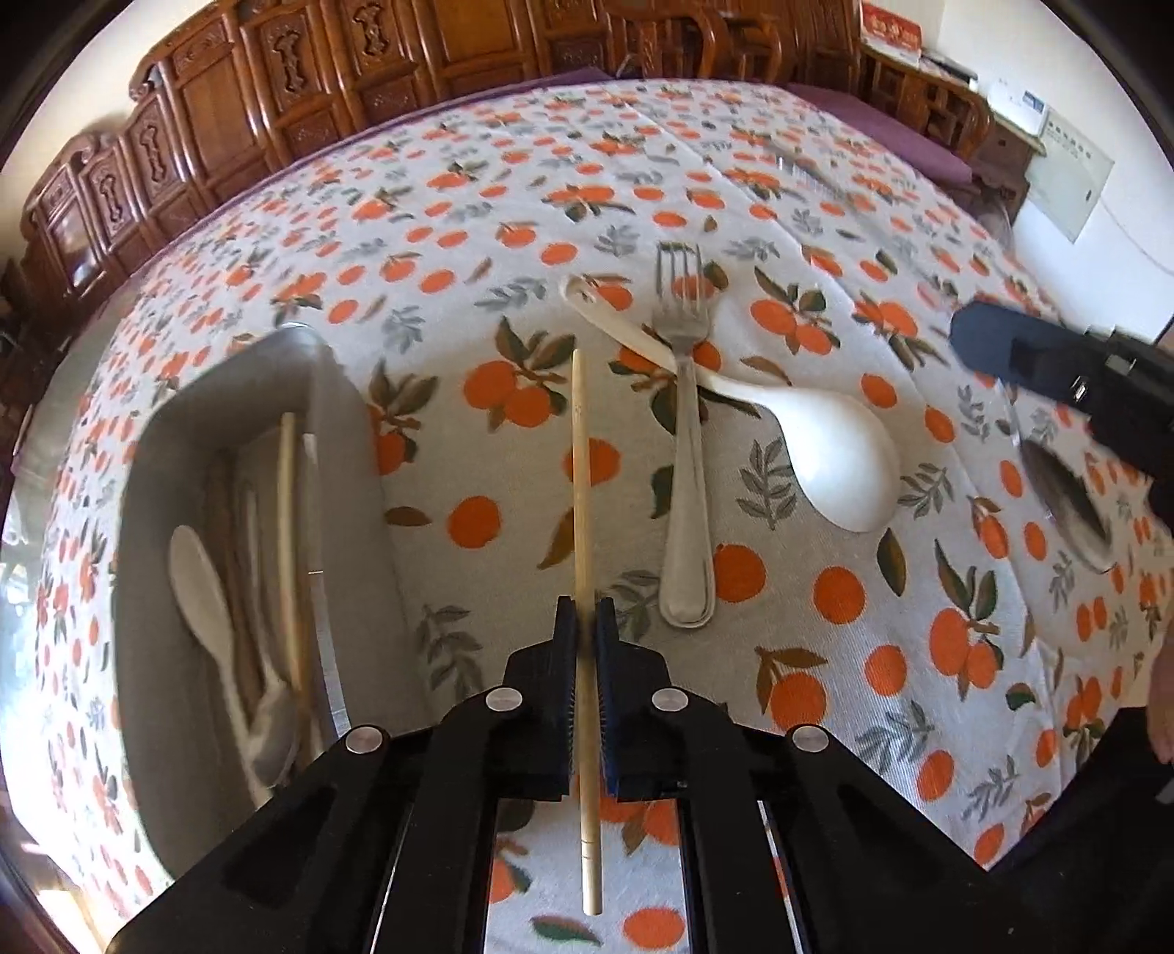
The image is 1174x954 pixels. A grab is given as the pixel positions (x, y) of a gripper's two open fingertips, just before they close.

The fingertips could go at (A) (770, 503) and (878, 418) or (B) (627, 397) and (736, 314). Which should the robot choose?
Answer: A

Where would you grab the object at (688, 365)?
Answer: [[747, 489], [864, 398]]

